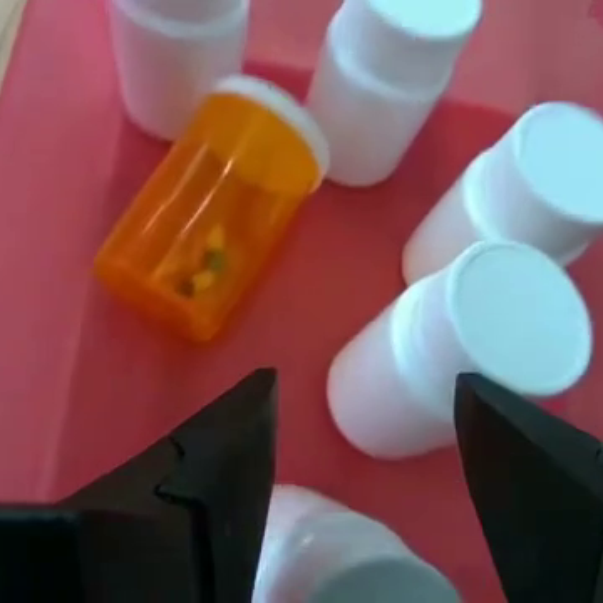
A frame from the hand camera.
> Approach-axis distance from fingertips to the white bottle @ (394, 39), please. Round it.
6 centimeters.
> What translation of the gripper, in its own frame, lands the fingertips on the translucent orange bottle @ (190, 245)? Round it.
Left 5 centimeters; up 2 centimeters; forward 5 centimeters.
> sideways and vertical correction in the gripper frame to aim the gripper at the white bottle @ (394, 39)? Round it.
Right 1 centimeter; up 7 centimeters.
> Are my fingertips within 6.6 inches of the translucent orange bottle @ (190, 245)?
Yes.
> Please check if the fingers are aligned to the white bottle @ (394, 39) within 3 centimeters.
No.
